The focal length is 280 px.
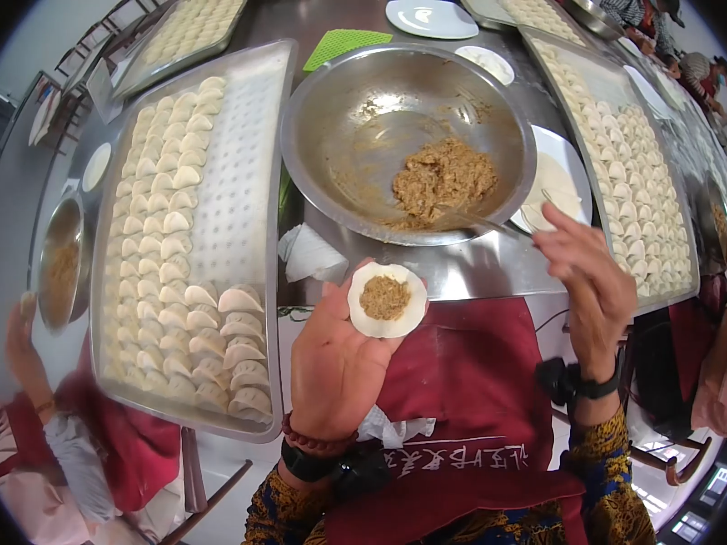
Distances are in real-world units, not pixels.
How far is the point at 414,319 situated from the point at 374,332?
1.45 inches

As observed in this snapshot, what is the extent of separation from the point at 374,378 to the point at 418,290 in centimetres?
8.8

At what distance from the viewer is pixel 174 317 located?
0.301 metres

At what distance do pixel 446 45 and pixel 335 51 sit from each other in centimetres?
21.3

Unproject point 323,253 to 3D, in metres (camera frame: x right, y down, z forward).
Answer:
(-0.046, -0.022, 0.317)

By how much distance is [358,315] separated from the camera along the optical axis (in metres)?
0.250

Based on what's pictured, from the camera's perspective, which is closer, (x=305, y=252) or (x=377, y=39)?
(x=305, y=252)

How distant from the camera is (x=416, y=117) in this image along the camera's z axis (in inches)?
13.96

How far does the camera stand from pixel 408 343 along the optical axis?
0.397 m

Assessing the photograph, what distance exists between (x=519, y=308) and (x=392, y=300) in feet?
0.953

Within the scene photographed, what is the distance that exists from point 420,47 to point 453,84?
0.070m

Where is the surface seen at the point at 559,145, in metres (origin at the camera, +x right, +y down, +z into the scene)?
(0.310, -0.202, 0.328)

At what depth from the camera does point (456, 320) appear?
42.3cm

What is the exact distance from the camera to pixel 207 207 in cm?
34.8

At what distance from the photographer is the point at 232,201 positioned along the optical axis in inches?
13.53

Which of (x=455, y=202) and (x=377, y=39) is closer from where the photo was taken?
(x=455, y=202)

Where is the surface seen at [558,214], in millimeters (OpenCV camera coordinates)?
(161, -48, 185)

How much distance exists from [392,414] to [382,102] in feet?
1.407

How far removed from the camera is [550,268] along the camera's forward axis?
0.565 ft

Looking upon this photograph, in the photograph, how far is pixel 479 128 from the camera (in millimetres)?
326
